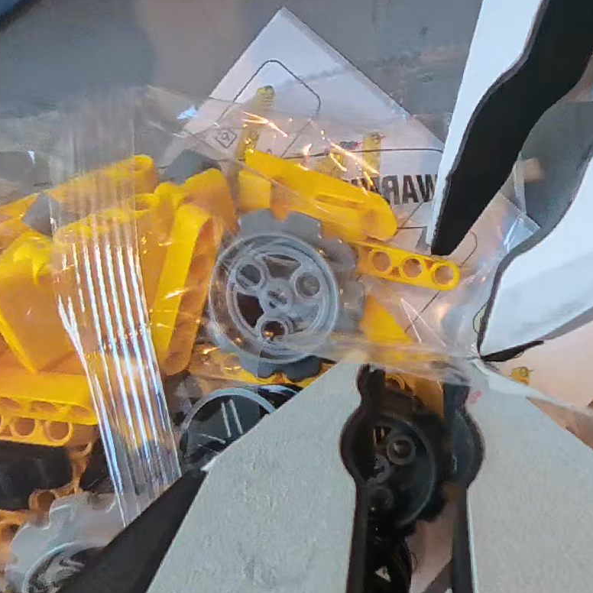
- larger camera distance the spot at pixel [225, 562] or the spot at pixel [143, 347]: the spot at pixel [143, 347]
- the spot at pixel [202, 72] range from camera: 18 centimetres
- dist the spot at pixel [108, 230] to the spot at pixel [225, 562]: 8 centimetres
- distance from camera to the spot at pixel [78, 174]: 15 centimetres
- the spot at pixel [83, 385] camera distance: 13 centimetres
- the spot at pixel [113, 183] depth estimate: 15 centimetres
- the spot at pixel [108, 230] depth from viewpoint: 14 centimetres
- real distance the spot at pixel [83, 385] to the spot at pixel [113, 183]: 4 centimetres
